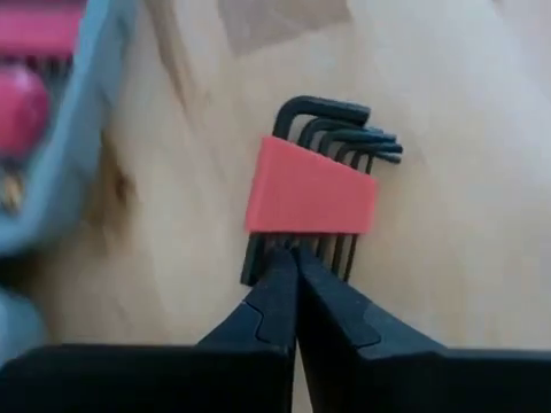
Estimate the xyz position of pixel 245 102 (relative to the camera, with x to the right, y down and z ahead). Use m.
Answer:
(-0.009, -0.030, 0.108)

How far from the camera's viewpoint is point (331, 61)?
11.0cm

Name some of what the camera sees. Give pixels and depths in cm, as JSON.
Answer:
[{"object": "red holder", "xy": [315, 182], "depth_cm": 9.8}]

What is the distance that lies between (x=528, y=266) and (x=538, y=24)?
69 millimetres

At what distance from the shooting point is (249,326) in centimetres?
6.4

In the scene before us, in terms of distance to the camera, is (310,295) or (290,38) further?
(290,38)

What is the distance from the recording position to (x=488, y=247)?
9.6 centimetres

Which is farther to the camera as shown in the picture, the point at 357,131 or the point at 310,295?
the point at 357,131

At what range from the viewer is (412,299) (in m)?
0.094

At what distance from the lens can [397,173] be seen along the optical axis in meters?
0.101

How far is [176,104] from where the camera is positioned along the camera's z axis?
11.1cm

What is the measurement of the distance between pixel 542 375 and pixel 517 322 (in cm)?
6.7

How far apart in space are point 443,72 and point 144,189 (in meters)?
0.091

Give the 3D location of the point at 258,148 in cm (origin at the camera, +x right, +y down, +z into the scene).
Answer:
(-0.5, -1.6, 10.3)

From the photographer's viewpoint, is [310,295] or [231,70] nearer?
[310,295]

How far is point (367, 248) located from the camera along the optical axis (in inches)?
3.74

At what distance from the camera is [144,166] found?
4.22 inches

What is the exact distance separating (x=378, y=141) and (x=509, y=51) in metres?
0.047
